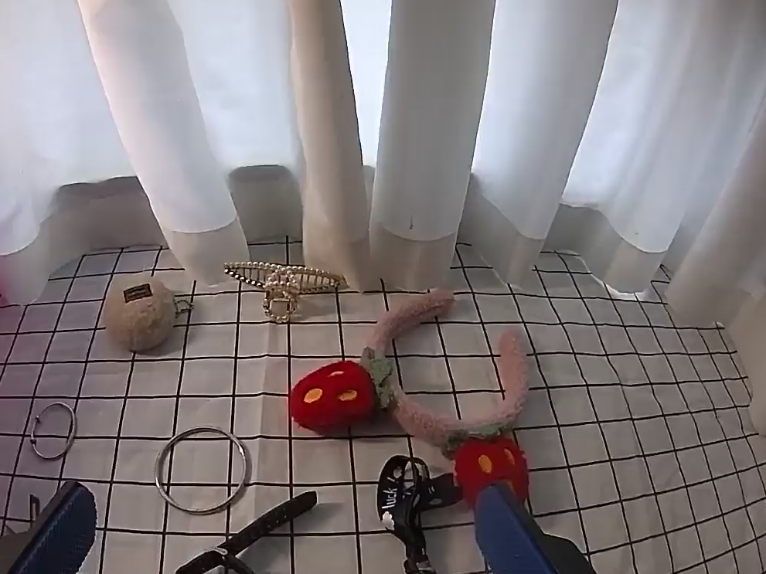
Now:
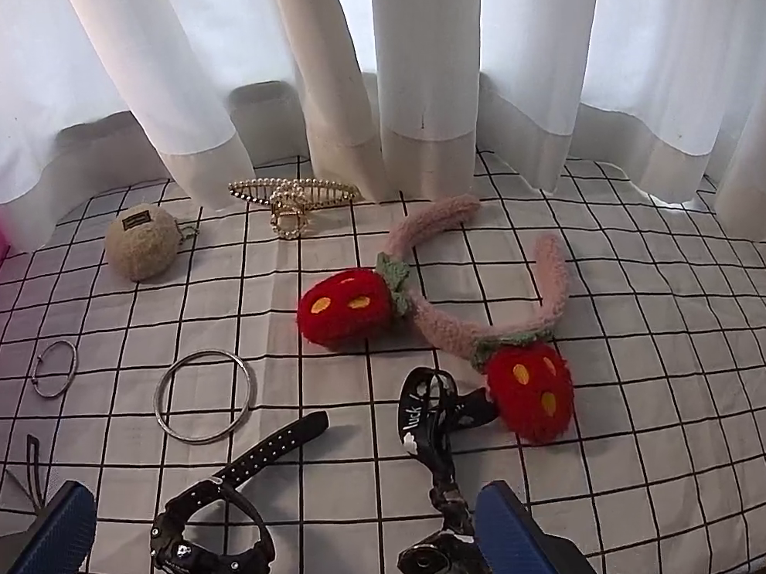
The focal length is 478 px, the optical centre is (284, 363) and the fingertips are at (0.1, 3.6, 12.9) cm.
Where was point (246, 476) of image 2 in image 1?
[244, 545]
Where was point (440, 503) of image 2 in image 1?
[413, 572]
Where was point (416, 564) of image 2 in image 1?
out of view
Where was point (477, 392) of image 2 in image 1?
[445, 475]
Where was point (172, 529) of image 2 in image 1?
out of view
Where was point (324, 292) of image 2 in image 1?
[316, 383]
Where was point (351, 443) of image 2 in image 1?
[335, 519]
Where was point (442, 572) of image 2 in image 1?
out of view
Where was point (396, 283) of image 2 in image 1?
[381, 379]
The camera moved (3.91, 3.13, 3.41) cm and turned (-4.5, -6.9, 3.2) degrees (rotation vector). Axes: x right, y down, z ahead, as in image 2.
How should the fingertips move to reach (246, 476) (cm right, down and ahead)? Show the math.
Match in image 1: (244, 545)
Lens distortion: small
With the camera's turn undone = (244, 545) rotated by (4.5, 6.9, -3.2) degrees = (311, 503)
Parallax in x = 311 - 246 = 65 px
Pixels from centre = 311 - 284 = 27 px
Depth = (focal length · move right - pixels from centre · move ahead) / parallax = (478 · 3.91 - 27 · 3.41) / 65 = (1868.98 - 92.07) / 65 = 1776.91 / 65 = 27.3 cm
Right of the camera = (x - centre x) · depth / focal length = (246 - 284) · 27.3 / 478 = -2.2 cm
Down from the camera = (y - centre y) · depth / focal length = (476 - 363) · 27.3 / 478 = 6.5 cm
From the fingertips = (right, down, depth) - fingertips = (-2.2, 6.5, 27.3) - (0.1, 3.6, 12.9) = (-2.3, 2.9, 14.4) cm
Between the fingers? no
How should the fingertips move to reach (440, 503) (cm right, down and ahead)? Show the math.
Match in image 1: (413, 572)
Lens distortion: too large to triangulate
Depth ≈ 24.8 cm
Right of the camera ≈ 8.7 cm
Down from the camera ≈ 7.8 cm
From the fingertips = (right, down, depth) - fingertips = (8.7, 7.8, 24.8) - (0.1, 3.6, 12.9) = (8.6, 4.2, 11.9) cm
Between the fingers? no
